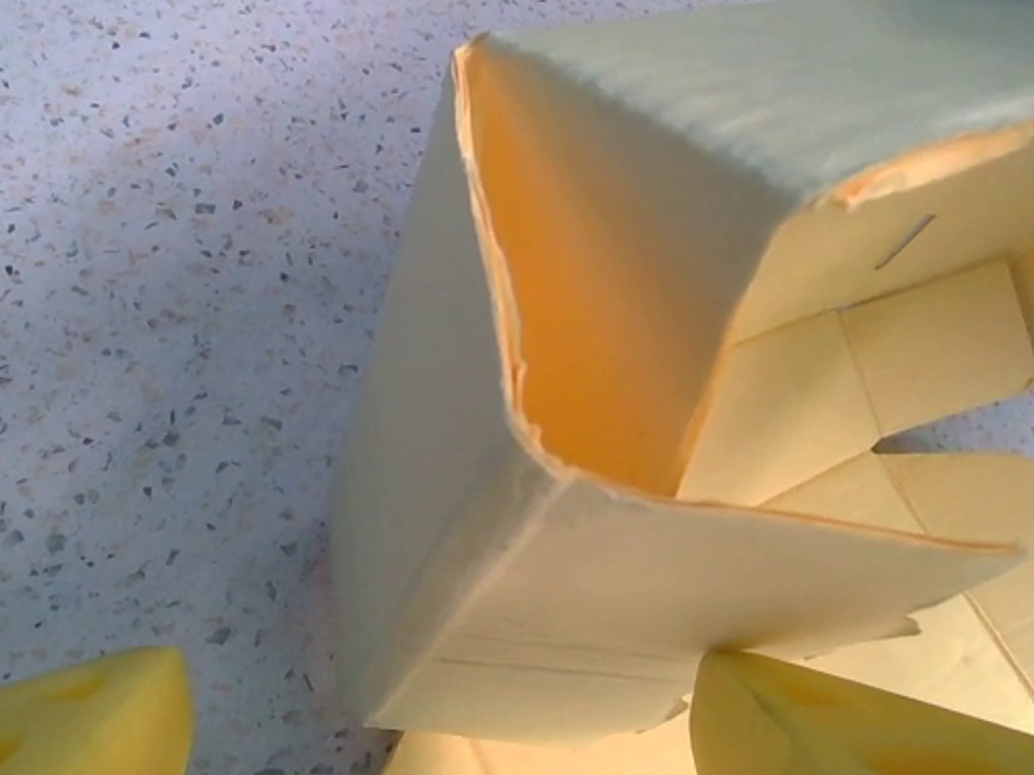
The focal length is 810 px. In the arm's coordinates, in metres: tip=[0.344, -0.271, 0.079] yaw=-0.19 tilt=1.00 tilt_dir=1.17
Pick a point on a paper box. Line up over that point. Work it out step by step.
Paper box: at (722, 247)
Where the gripper would land: (439, 693)
Error right in the image ≈ 0.004 m
Error up in the image ≈ 0.023 m
Image right, in the arm's axes = (cos(yaw), sin(yaw)) = (cos(-0.19), sin(-0.19)) = (0.982, -0.189)
Image up, in the arm's axes = (-sin(yaw), cos(yaw)) = (0.189, 0.982)
Move = error right · image right + error up · image up = 0.004 · (0.982, -0.189) + 0.023 · (0.189, 0.982) = (0.008, 0.022) m
New position = tip + move = (0.344, -0.271) + (0.008, 0.022) = (0.352, -0.249) m
Distance to move = √(0.008² + 0.022²) = 0.023 m
Lined up before the move (within 0.02 m)? 0.023 ≥ 0.02, so no
